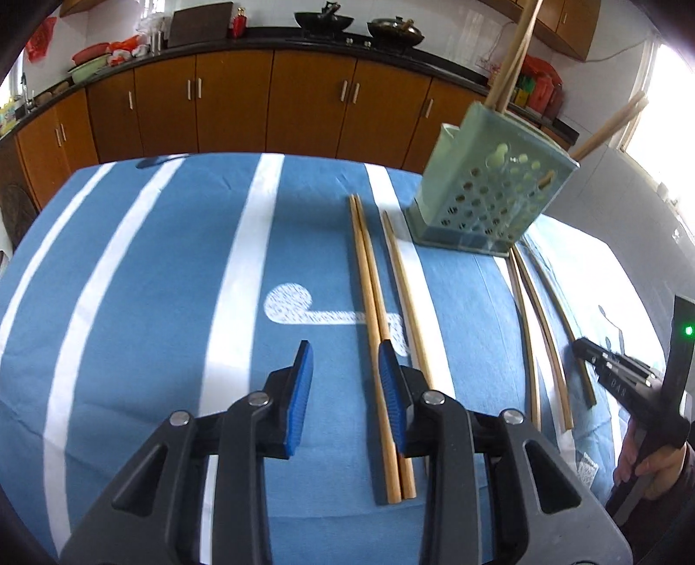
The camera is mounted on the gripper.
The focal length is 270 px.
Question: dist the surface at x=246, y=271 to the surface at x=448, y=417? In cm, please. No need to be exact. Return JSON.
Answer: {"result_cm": 16}

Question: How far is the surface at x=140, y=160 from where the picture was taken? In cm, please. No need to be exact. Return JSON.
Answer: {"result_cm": 25}

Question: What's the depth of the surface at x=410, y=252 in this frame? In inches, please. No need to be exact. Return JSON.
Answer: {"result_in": 9}

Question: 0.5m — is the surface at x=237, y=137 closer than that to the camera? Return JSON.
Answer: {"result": false}

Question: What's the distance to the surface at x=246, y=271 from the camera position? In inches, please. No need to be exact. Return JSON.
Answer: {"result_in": 7}

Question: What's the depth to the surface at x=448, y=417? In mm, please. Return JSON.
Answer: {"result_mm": 67}

